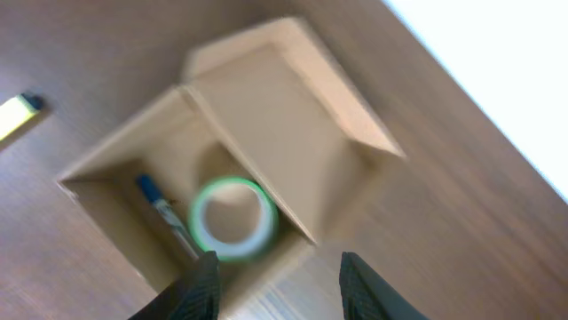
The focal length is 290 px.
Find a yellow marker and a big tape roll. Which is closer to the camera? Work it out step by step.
Yellow marker: pixel (20, 108), depth: about 32.3 cm
Big tape roll: pixel (233, 214), depth: about 36.1 cm
Depths: 32.3 < 36.1
Closer: yellow marker
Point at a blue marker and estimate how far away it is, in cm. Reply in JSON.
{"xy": [145, 182], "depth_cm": 34.2}
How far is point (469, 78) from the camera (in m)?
0.413
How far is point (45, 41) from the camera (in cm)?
34.0
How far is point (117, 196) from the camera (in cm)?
32.1
